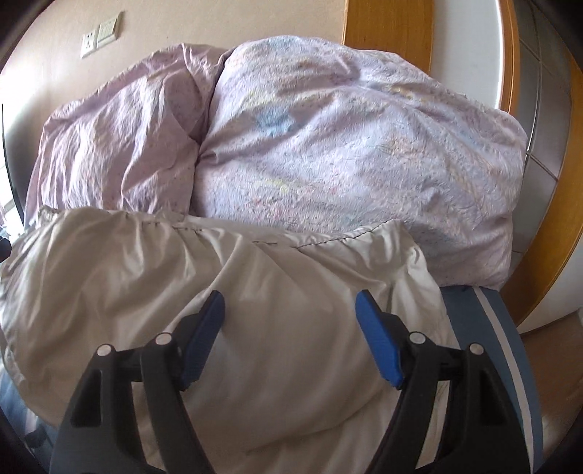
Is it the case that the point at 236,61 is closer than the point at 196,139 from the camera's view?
Yes

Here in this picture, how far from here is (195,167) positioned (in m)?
0.306

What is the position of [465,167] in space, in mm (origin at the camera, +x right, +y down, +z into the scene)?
(222, -89, 211)

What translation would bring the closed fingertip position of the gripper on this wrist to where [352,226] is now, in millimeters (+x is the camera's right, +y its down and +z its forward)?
(69, -49, 121)

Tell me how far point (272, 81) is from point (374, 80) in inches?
4.88

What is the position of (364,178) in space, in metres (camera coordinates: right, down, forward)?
(0.081, -0.065, 0.232)

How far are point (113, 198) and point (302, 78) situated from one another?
32.0 cm

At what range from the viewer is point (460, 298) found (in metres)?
0.284

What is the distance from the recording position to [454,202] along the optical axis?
225mm

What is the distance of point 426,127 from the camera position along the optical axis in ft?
0.673

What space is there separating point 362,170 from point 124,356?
0.255m

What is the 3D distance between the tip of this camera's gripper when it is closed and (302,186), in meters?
0.155

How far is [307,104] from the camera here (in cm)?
22.4

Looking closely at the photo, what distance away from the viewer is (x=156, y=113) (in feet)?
0.780

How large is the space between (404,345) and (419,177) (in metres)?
0.211

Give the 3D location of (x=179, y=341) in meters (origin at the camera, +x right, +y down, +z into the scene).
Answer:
(-0.043, 0.040, 0.072)

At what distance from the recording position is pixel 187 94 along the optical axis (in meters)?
0.255

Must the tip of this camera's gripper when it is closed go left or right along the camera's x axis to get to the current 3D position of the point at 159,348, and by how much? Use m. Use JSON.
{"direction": "left", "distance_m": 0.050}

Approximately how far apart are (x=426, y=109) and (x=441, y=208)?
0.414ft

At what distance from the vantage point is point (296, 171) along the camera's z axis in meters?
0.265

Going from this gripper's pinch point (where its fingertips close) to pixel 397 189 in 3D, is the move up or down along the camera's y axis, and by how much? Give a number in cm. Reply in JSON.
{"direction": "up", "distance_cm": 9.1}

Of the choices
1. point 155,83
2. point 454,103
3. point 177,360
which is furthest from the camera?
point 155,83

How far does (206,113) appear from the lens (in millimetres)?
283

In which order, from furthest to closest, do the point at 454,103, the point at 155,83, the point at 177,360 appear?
1. the point at 155,83
2. the point at 454,103
3. the point at 177,360

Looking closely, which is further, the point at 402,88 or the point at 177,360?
the point at 402,88

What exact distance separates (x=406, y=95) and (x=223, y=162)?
25.9 centimetres
